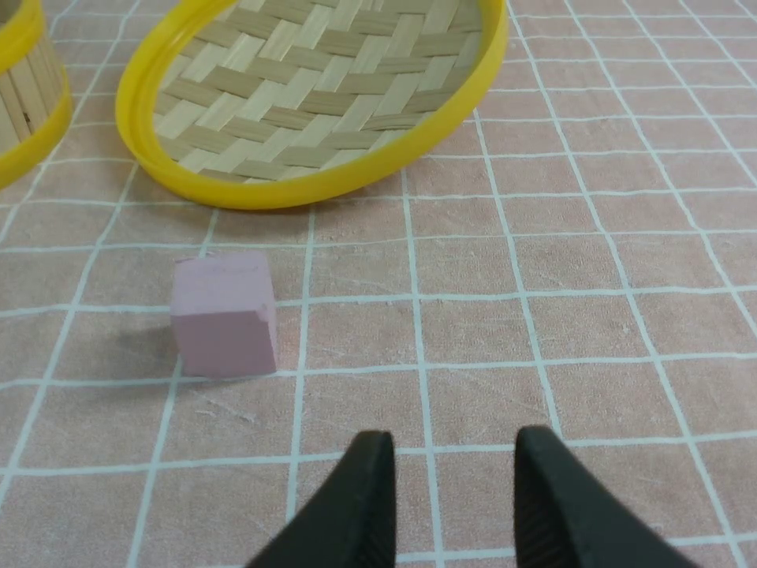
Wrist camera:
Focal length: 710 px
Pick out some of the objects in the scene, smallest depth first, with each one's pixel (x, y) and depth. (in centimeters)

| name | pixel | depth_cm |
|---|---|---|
| pink cube | [223, 314] | 26.1 |
| yellow wooden steamer basket | [250, 104] | 41.7 |

